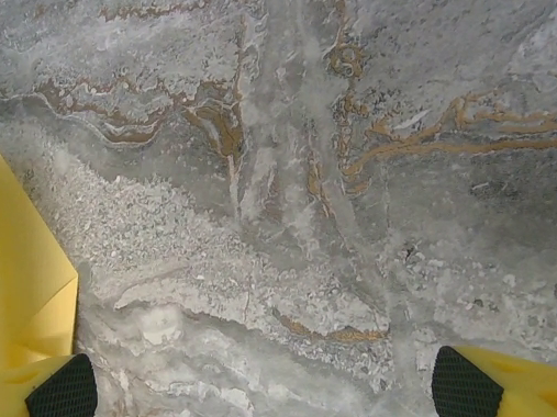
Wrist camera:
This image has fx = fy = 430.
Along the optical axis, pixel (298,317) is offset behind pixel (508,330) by 2.9cm.
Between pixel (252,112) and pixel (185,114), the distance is 3.0cm.
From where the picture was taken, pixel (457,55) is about 11.9cm away.
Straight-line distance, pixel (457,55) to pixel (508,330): 7.6cm.
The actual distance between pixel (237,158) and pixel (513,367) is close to 10.5cm.
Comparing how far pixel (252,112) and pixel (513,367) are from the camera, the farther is pixel (252,112).
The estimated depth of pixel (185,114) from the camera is 16.3cm.
